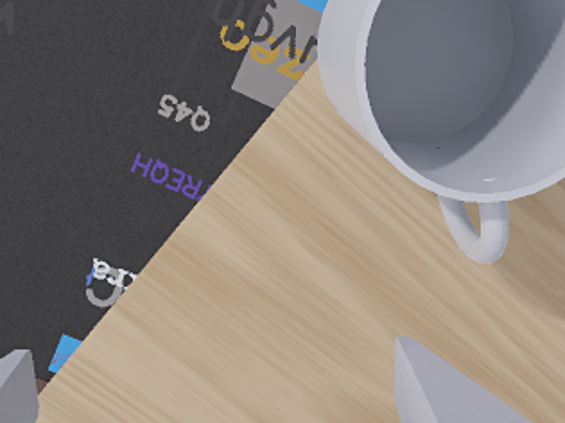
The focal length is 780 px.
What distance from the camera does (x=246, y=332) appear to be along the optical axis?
1.275ft

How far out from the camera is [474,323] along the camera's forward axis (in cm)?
39.6

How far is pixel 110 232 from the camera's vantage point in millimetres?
372

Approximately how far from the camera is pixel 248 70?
359mm

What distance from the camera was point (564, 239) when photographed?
38.8cm

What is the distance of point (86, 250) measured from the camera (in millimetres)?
374

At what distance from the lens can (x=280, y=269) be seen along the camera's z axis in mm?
382
